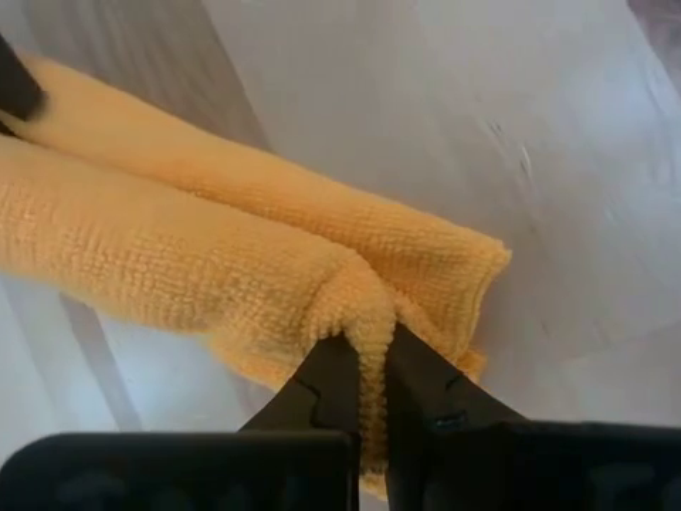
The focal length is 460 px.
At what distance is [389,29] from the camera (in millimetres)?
133

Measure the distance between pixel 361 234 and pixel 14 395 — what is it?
0.18 m

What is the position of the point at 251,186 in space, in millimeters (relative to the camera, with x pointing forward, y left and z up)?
(123, 24, 19)

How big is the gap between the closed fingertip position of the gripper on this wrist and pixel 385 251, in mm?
23

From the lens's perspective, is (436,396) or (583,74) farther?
(583,74)

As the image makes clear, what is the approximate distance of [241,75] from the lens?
14.9 cm

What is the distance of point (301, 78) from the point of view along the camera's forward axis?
0.467 feet

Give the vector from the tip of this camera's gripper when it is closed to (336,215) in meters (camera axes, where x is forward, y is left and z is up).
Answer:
(0.010, 0.005, 0.030)

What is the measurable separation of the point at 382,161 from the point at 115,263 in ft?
0.26

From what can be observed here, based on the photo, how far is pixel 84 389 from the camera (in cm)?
18.1

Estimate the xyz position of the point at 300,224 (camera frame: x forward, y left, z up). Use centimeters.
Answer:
(12.0, 1.1, 0.8)

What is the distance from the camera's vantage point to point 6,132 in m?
0.13

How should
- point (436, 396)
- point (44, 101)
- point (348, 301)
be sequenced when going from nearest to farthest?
point (436, 396), point (348, 301), point (44, 101)

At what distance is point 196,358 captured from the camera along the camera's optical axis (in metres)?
0.16

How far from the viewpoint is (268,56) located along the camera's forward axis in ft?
0.48

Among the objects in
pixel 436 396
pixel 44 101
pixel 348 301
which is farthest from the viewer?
pixel 44 101

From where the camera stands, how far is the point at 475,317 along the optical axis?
0.12 metres

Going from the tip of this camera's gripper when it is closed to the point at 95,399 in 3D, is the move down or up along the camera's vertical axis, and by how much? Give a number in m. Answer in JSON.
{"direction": "down", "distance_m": 0.039}

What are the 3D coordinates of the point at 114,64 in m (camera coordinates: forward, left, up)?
(0.165, 0.084, 0.071)

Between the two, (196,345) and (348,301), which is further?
(196,345)

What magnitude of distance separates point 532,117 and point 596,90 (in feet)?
0.05

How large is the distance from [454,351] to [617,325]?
41 mm

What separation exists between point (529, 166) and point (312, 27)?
7.6 cm

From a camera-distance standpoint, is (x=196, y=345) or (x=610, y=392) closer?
(x=610, y=392)

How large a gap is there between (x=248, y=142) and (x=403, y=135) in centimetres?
5.1

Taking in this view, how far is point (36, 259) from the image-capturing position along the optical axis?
0.362 feet

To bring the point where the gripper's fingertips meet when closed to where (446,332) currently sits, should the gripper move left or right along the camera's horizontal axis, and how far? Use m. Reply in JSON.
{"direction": "right", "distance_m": 0.024}
